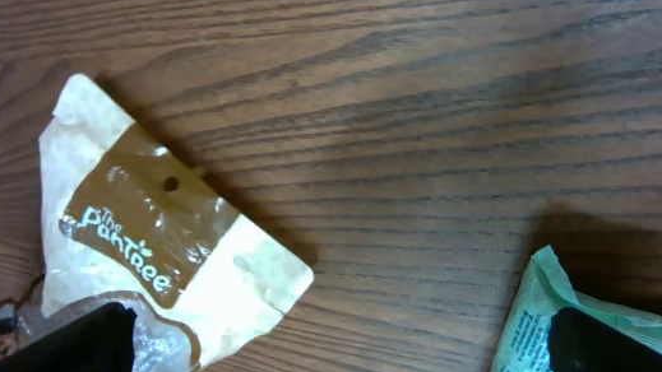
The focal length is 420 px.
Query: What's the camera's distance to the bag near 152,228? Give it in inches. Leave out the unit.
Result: 9
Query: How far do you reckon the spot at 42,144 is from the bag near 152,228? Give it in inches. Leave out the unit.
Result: 3
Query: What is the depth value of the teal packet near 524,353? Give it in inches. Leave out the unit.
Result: 6
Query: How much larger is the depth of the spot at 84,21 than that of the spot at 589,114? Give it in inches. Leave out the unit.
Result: 3
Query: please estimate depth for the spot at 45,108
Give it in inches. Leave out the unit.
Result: 10
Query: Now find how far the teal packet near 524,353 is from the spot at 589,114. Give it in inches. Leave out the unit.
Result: 3
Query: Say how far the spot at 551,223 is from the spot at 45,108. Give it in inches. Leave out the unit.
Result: 11
